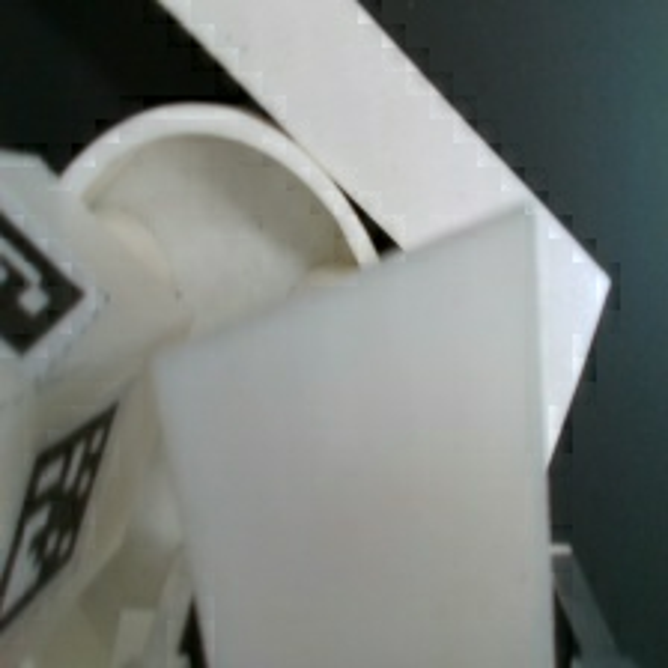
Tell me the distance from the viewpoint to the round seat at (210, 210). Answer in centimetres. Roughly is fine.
Its depth is about 12 centimetres.
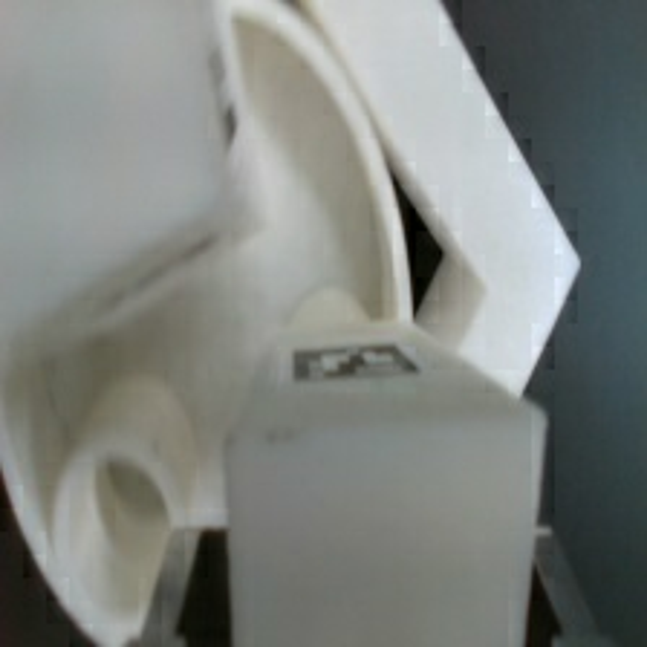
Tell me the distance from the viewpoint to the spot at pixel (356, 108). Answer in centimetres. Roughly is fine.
Its depth is about 11 centimetres.
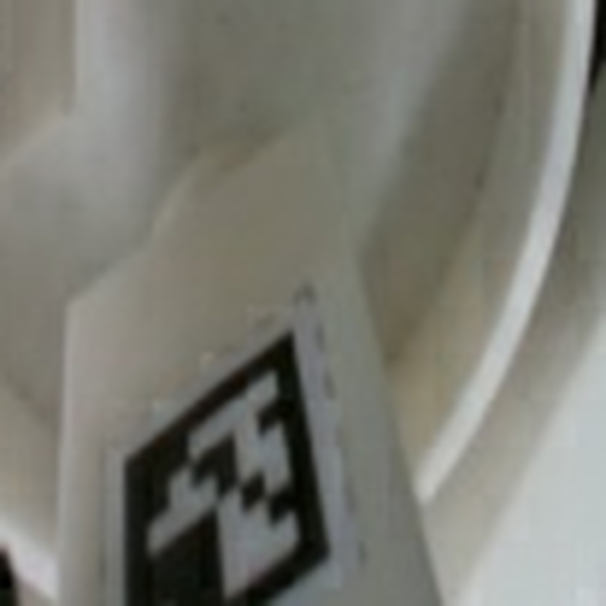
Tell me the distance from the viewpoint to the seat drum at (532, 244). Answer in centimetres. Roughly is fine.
Its depth is about 12 centimetres.
